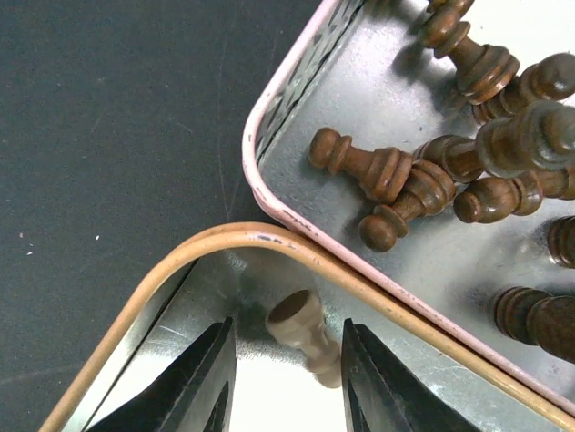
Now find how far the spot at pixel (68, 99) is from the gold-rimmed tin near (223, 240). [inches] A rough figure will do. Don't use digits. four inches
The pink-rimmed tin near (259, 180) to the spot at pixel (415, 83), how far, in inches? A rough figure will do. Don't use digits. three inches
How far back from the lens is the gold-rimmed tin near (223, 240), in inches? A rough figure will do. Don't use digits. two inches
